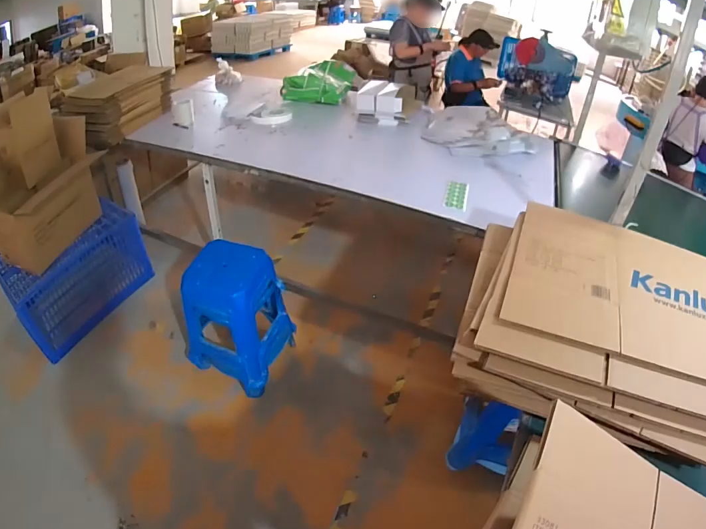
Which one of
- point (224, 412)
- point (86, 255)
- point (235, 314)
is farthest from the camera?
point (86, 255)

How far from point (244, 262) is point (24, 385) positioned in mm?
1329

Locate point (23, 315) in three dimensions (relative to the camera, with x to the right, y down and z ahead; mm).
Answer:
(-1651, 223, 1530)

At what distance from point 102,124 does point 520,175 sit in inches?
80.22

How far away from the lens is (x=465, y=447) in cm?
137.0

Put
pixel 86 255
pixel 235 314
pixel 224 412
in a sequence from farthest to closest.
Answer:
pixel 86 255 > pixel 224 412 > pixel 235 314

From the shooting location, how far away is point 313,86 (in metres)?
2.199

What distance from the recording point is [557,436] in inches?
20.84

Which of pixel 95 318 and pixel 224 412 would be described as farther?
pixel 95 318

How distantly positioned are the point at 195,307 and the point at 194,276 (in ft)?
0.390

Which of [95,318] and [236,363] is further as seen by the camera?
[95,318]

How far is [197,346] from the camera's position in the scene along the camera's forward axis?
1.538 m

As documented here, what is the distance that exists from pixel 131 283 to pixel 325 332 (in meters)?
1.113

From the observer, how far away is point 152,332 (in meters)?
1.817

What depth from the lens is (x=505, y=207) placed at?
1.535m

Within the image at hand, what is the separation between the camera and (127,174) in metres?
2.191

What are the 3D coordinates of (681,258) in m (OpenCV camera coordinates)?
(0.985, -0.031, 0.944)

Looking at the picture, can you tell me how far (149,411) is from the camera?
1.498m

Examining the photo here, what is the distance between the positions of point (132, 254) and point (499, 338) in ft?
6.439

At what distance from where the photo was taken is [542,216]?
3.622ft

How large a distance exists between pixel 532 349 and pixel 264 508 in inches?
45.36

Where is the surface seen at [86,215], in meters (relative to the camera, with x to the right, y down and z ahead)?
(-1.332, -0.252, 1.713)

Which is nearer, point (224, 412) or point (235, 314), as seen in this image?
point (235, 314)
